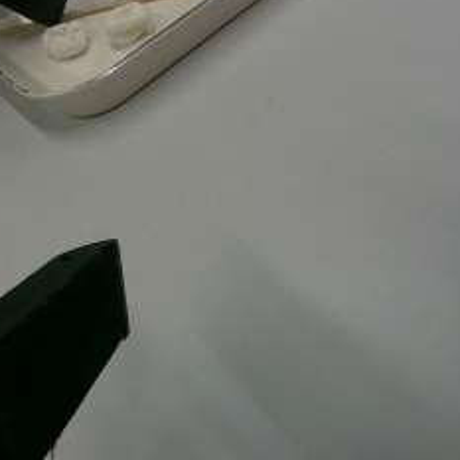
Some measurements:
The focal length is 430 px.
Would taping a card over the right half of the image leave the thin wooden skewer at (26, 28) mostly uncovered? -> yes
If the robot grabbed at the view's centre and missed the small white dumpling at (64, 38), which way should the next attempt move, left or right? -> left
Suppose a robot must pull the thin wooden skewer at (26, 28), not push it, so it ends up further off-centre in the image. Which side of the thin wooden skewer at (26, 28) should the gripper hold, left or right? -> left
